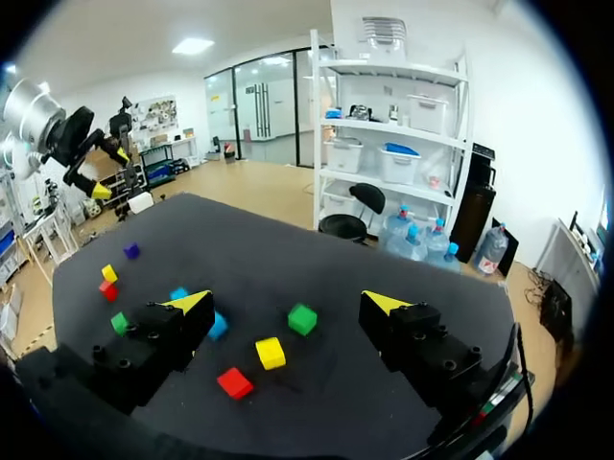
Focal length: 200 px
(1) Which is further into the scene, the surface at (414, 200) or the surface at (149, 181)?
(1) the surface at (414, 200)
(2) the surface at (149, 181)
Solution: (2) the surface at (149, 181)
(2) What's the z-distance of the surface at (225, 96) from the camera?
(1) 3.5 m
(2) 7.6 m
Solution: (1) 3.5 m
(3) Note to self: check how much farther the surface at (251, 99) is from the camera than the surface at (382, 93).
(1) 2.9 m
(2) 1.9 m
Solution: (2) 1.9 m
